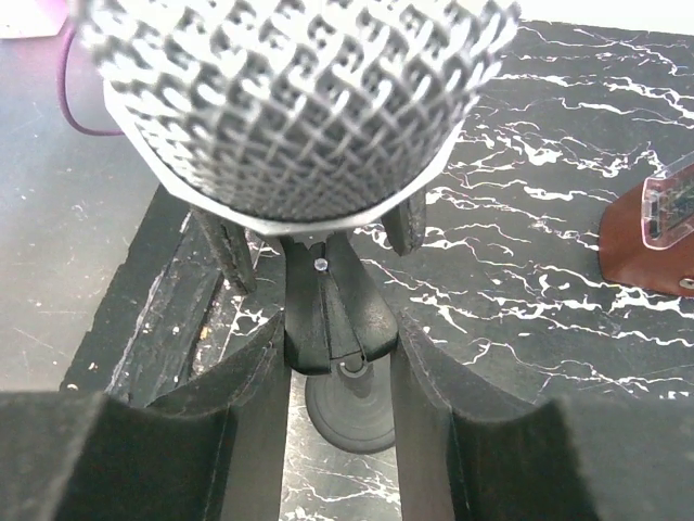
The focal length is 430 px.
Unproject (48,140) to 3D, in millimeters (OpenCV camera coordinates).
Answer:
(-408, -169, 573)

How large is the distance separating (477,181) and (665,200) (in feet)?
0.595

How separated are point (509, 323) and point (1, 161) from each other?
67.2 centimetres

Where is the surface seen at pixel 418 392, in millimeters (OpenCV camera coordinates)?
(14, 26, 86)

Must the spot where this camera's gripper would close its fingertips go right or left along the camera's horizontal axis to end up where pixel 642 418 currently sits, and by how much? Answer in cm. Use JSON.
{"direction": "right", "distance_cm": 2.4}

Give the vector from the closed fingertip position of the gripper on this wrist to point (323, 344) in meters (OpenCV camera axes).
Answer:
(-0.005, 0.003, -0.027)

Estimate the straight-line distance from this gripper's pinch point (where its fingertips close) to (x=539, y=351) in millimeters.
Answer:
329

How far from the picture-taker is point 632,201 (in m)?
0.413

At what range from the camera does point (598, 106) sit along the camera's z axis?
524 millimetres

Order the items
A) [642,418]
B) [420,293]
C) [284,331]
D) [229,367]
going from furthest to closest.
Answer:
1. [420,293]
2. [284,331]
3. [229,367]
4. [642,418]

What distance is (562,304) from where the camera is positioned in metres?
0.428

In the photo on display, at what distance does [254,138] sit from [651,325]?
0.476 m

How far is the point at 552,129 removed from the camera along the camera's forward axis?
515mm

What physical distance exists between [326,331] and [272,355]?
0.026 meters

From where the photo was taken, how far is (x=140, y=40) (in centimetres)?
5.1

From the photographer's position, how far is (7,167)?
55.9cm

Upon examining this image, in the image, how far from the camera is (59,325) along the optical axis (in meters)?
0.460

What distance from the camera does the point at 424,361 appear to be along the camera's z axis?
96mm

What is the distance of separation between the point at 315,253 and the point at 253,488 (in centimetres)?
8.1

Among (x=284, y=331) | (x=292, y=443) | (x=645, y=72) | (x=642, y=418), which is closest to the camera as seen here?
(x=642, y=418)

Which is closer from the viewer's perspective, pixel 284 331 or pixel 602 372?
pixel 284 331

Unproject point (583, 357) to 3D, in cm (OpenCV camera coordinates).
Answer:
(22.7, 8.9, 40.5)

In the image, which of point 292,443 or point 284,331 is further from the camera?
point 292,443

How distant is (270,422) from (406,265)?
0.378 m

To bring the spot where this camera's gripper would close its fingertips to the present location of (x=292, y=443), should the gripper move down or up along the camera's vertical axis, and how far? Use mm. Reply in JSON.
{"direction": "down", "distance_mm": 146}

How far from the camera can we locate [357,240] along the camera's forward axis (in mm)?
473
